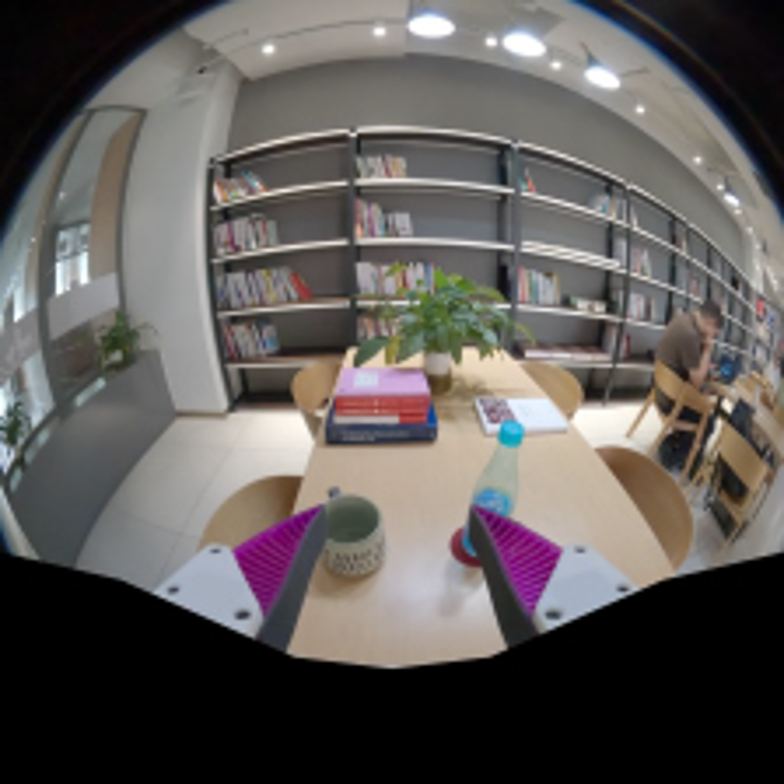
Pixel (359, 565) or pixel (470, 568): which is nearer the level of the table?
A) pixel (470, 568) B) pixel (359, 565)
A
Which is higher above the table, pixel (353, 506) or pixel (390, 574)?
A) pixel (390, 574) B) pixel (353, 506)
B
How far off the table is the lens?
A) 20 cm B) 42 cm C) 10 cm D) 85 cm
B
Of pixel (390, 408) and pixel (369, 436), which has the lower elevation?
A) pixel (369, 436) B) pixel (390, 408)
A
